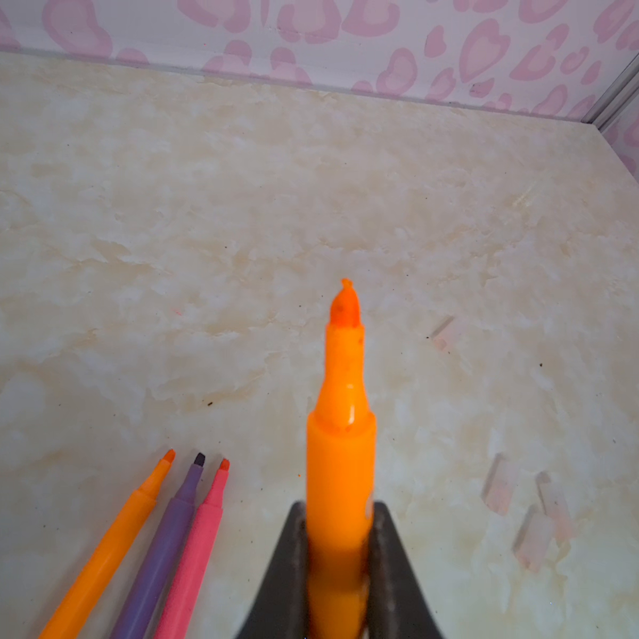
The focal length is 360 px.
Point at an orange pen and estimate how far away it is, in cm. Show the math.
Location: (341, 422)
Edges: (307, 458), (374, 459)
Size in pixels = sqrt((374 - 307)^2 + (459 - 458)^2) = 67 px
True size ≈ 1.3 cm
Distance from the camera = focal length * true size / size in pixels = 360 * 1.3 / 67 = 7.0 cm
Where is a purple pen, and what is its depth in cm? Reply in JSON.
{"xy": [170, 535], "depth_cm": 20.0}
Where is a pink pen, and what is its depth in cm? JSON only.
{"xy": [177, 613], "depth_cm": 18.6}
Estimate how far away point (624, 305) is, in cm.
42.1
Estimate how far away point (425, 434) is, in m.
0.282
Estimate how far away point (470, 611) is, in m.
0.235
